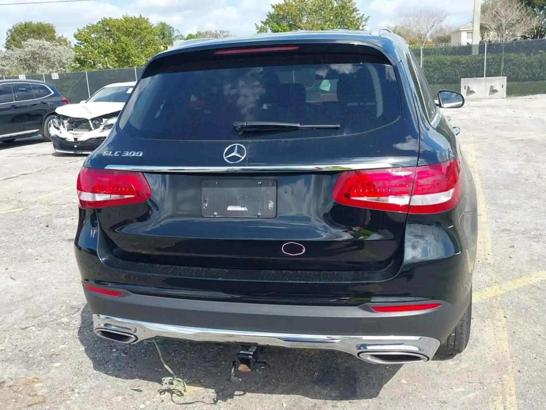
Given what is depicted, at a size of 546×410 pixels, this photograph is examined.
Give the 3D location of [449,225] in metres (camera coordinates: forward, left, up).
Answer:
(2.52, -0.79, -0.09)

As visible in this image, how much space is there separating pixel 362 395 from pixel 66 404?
1.58 metres

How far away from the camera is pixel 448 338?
310 cm

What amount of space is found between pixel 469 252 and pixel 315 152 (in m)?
0.95

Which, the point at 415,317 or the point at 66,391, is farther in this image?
the point at 66,391

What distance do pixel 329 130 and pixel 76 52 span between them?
44.4m

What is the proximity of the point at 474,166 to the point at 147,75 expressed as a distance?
6754 mm

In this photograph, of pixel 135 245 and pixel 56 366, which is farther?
pixel 56 366

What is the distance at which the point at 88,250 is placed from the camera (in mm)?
2853

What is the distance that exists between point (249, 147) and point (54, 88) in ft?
47.1

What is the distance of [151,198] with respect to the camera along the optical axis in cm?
267

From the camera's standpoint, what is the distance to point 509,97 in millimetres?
21986

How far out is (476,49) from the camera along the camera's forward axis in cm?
2303

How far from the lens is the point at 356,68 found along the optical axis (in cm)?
269

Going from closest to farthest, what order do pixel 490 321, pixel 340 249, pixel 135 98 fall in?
pixel 340 249 → pixel 135 98 → pixel 490 321

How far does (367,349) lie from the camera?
251cm

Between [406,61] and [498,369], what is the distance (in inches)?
70.0

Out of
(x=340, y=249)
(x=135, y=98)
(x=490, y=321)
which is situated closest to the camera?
(x=340, y=249)

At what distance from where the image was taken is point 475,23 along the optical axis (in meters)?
27.6

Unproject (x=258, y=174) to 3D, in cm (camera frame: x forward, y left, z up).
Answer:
(249, 6, 13)

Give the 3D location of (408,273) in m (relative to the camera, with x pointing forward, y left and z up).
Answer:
(2.44, -0.59, -0.30)

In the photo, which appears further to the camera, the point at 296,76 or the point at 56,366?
the point at 56,366

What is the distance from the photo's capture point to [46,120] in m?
14.6
